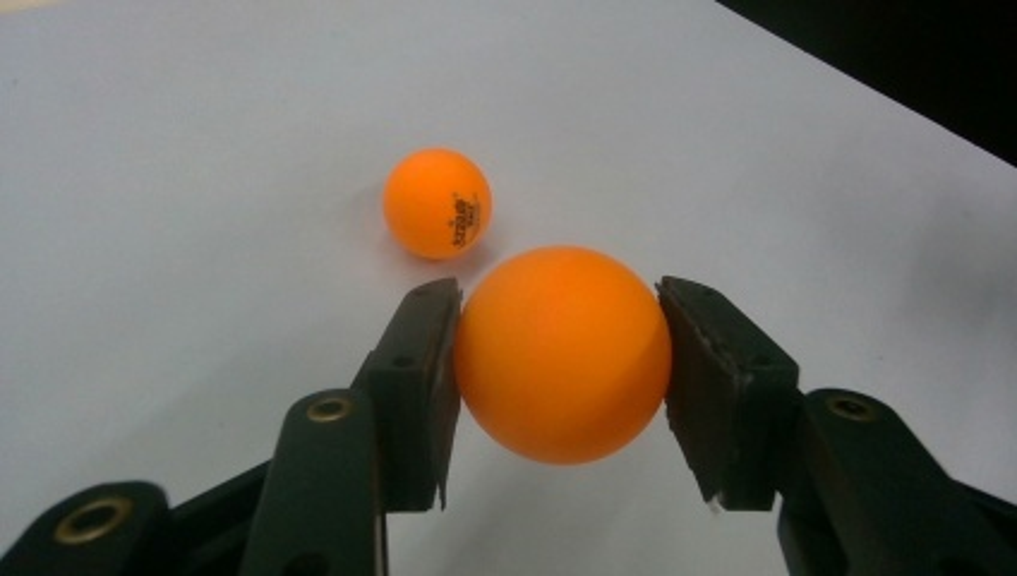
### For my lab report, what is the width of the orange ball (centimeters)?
3.4 cm

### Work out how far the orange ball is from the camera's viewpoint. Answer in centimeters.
7.1 cm

